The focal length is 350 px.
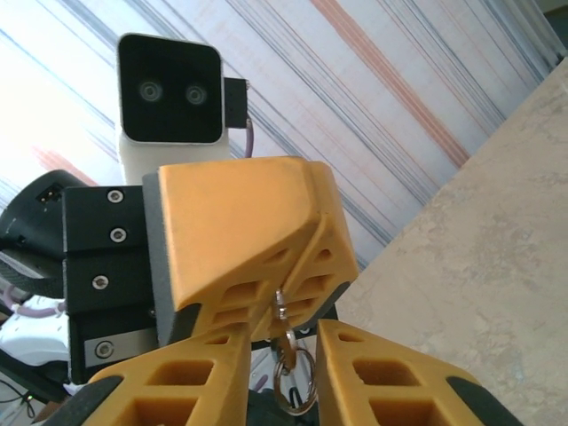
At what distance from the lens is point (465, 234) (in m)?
0.515

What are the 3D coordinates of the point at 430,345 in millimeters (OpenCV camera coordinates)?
(183, 169, 434)

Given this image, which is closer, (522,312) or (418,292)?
(522,312)

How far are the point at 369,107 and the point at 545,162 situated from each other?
29.8 cm

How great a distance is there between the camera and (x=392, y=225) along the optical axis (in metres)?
0.714

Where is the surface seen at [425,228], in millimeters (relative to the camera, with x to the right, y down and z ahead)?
(242, 29, 597)

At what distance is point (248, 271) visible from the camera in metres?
0.069

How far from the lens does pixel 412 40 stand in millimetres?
636

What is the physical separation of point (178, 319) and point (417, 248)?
561mm

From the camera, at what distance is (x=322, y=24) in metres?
0.609

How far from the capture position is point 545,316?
1.157ft

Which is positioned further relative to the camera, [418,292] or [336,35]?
[336,35]

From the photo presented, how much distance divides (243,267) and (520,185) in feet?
1.813

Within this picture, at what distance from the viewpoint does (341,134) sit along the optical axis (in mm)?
661

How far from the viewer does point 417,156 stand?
0.690 m

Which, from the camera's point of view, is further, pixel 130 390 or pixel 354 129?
pixel 354 129

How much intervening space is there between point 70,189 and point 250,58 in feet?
1.816

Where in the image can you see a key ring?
(293, 378)
